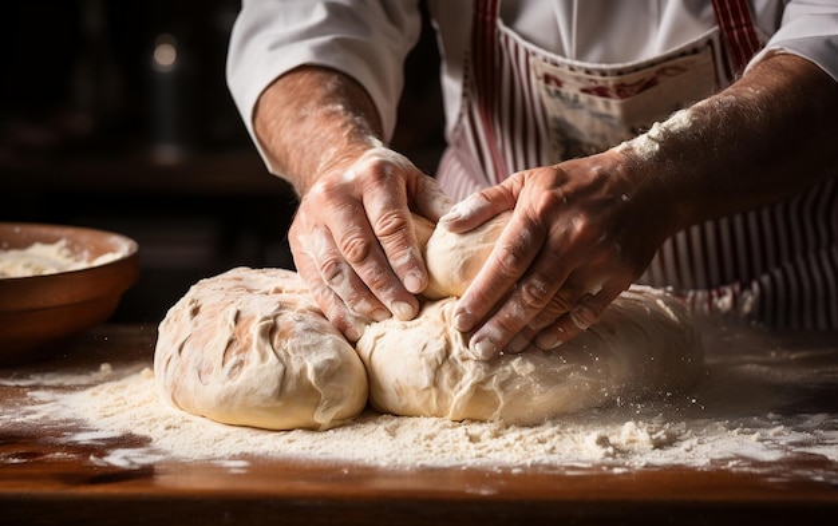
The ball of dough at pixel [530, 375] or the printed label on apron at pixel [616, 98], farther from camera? the printed label on apron
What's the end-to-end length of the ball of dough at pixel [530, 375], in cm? ~27.7 cm
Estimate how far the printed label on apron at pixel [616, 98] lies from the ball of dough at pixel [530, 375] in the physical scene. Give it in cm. ~42.1 cm
